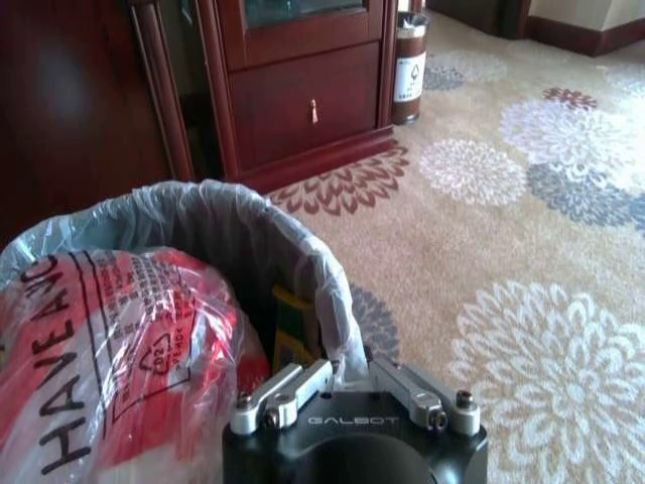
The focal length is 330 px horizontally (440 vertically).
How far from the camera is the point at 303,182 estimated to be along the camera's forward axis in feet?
3.43

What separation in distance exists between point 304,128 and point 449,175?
0.47 meters

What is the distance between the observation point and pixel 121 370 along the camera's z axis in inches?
5.92

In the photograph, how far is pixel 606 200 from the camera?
94.5 cm

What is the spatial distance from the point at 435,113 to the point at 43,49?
1.24 meters

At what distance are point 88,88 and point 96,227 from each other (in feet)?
1.73

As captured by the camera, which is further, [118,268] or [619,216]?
[619,216]

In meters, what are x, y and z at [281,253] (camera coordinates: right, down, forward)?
(-0.030, 0.002, 0.220)

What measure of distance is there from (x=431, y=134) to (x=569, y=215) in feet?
1.63

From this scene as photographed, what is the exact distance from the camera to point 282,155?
1015 mm

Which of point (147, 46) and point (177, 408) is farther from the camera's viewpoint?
point (147, 46)

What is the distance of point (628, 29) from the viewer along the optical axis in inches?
71.30

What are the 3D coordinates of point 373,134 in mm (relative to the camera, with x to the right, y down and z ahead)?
(161, -293, 1124)

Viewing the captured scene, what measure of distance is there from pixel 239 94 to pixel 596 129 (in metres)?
1.29

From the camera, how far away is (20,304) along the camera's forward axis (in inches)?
6.03

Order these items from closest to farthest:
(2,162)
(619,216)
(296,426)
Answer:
(296,426)
(2,162)
(619,216)

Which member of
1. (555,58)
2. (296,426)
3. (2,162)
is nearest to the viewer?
(296,426)

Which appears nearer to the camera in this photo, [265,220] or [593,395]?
[265,220]

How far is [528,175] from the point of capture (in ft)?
3.41

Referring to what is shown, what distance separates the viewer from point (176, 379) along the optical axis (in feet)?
0.51

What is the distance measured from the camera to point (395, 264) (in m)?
0.80

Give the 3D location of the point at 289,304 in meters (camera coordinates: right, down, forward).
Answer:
(-0.024, 0.027, 0.214)

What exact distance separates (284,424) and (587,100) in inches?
70.42
